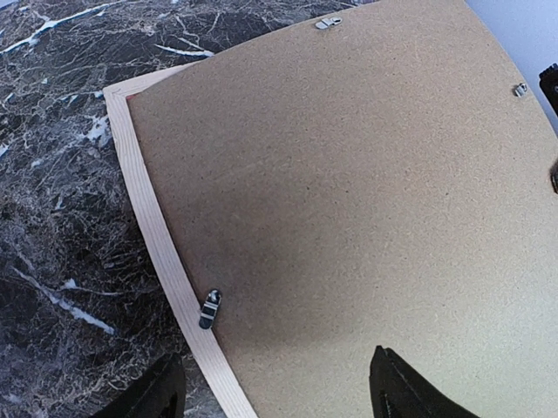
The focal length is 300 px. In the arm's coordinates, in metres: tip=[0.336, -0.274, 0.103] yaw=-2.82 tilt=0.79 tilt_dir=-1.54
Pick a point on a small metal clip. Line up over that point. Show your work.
Small metal clip: at (210, 308)
Where the gripper would land: (242, 344)
Gap right in the picture ≈ -0.019 m
Gap up in the picture ≈ 0.021 m
Picture right, in the arm's axes = (cos(yaw), sin(yaw)) = (cos(-2.82), sin(-2.82)) = (-0.949, -0.316)
Picture up, in the arm's axes = (-sin(yaw), cos(yaw)) = (0.316, -0.949)
Move = gap right × picture right + gap up × picture up = -0.019 × (-0.949, -0.316) + 0.021 × (0.316, -0.949) = (0.025, -0.014) m
Goal = tip + move = (0.336, -0.274) + (0.025, -0.014) = (0.361, -0.288) m
Length of the move = √(0.025² + (-0.014)²) = 0.029 m
Lined up before moving (within 0.02 m)? 0.029 ≥ 0.02, so no
